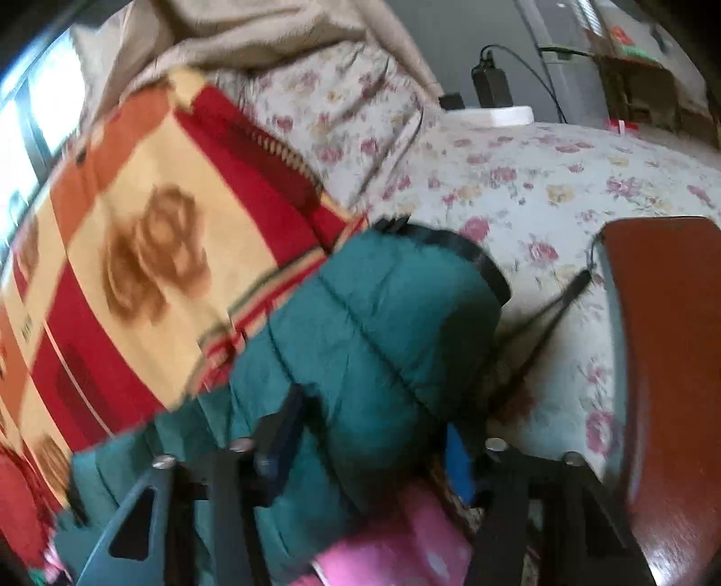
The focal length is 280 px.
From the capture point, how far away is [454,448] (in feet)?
0.270

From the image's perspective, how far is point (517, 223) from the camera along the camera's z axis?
0.159 meters

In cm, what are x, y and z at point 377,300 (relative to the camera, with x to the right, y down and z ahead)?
(0.6, -0.8, 11.6)

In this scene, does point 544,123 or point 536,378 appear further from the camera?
point 544,123

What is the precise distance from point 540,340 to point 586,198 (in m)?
0.123

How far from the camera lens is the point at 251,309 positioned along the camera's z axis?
22.2 cm

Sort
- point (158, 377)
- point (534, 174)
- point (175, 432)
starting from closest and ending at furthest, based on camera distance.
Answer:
point (175, 432) → point (534, 174) → point (158, 377)

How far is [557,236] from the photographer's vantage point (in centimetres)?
13.4

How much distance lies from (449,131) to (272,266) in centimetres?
31.0

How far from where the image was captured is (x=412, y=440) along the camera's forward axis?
0.095m

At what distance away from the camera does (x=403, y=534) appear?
0.277 feet

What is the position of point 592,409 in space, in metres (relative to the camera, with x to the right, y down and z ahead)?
(0.091, 0.036, 0.078)

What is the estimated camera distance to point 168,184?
226mm

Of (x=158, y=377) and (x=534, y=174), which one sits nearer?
(x=534, y=174)

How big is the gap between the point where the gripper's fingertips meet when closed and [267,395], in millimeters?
53

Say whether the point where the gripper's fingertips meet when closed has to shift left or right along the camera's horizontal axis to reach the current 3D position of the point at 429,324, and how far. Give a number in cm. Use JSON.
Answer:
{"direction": "right", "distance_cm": 2.3}

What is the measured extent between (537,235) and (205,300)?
0.278m

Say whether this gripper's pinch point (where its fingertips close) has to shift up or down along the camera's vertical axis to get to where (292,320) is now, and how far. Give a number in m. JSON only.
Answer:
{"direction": "up", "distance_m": 0.036}

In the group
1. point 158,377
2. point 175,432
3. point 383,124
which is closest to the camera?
point 175,432

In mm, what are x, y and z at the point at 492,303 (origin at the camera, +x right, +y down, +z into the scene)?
(50, -6, 100)

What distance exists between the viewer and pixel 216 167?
0.229 meters

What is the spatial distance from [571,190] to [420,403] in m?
0.191

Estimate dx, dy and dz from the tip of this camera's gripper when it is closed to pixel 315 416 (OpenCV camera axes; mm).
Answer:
(-21, 4, -19)

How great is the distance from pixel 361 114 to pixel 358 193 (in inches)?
4.90

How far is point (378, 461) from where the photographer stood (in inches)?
3.75

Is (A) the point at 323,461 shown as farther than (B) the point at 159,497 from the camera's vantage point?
Yes

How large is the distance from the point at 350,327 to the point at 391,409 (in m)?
0.039
